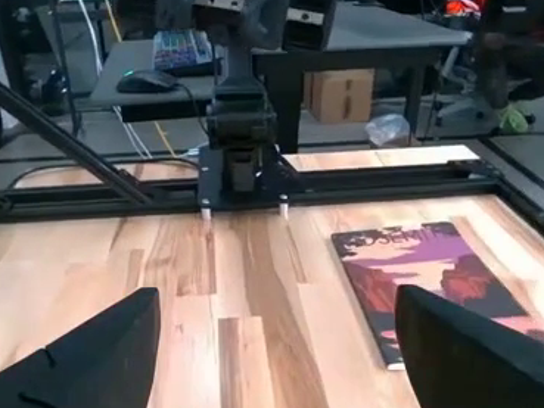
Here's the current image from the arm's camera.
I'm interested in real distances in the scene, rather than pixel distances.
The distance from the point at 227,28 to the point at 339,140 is 2.72 meters.
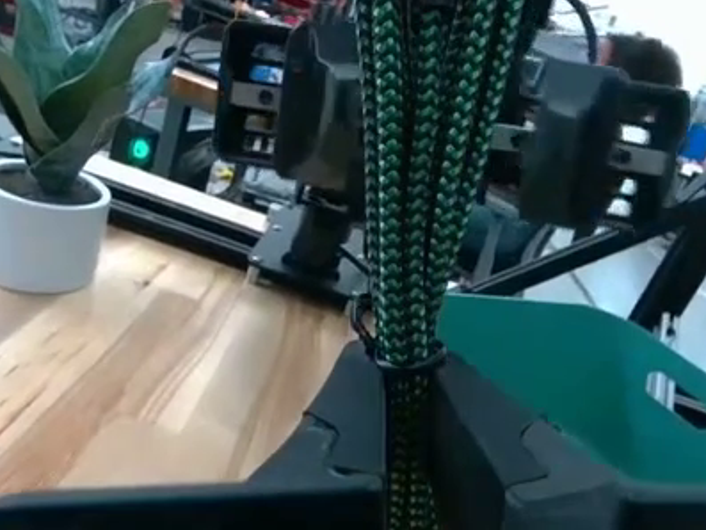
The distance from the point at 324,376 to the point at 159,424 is 0.15 meters.
